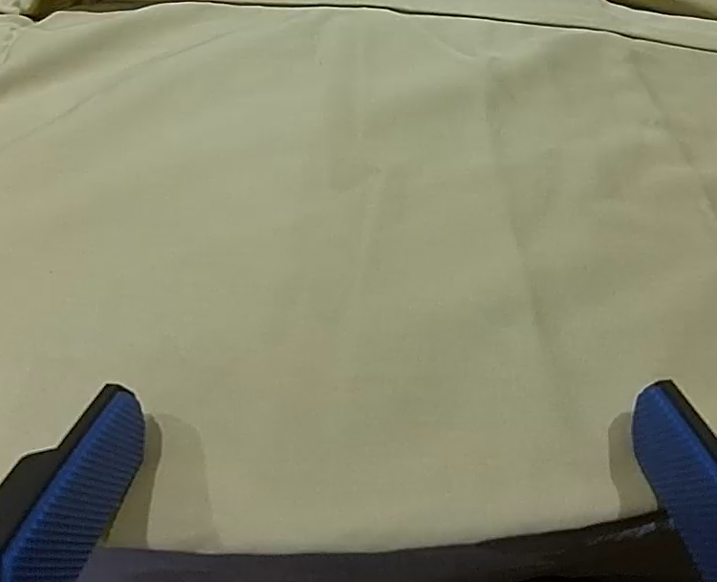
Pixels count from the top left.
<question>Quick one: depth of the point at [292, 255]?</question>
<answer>0.140m</answer>
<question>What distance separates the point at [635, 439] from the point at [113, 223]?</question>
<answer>0.136m</answer>
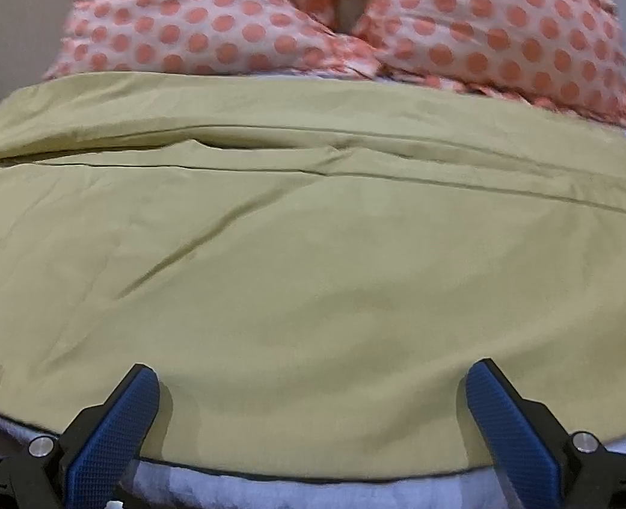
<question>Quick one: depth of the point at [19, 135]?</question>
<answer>0.270m</answer>
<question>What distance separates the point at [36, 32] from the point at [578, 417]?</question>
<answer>0.964m</answer>
